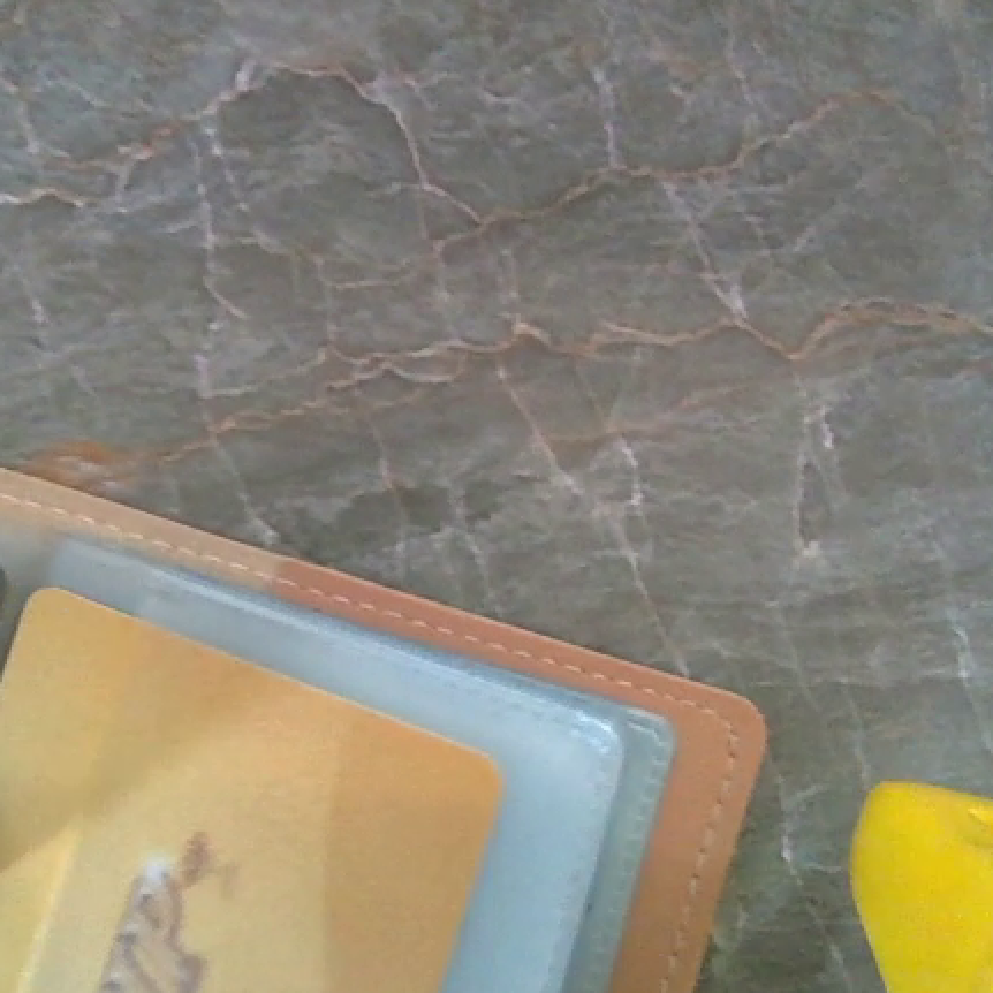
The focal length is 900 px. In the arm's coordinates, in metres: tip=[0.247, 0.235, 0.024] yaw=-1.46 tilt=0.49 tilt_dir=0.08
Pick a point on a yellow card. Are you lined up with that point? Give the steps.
Yellow card: at (243, 869)
Spot straight below the gripper: (413, 820)
Gap right in the image ~ -0.019 m
Gap up in the image ~ -0.005 m
Image right, in the arm's axes = (cos(yaw), sin(yaw)) = (cos(-1.46), sin(-1.46)) = (0.111, -0.994)
Image up, in the arm's axes = (-sin(yaw), cos(yaw)) = (0.994, 0.111)
Move = gap right * image right + gap up * image up = -0.019 * (0.111, -0.994) + (-0.005) * (0.994, 0.111) = (-0.007, 0.018) m
Target = tip + move = (0.247, 0.235) + (-0.007, 0.018) = (0.240, 0.253) m
Distance to move = sqrt((-0.007)**2 + 0.018**2) = 0.019 m
Lined up (within 0.02 m)? 0.019 < 0.02, so yes
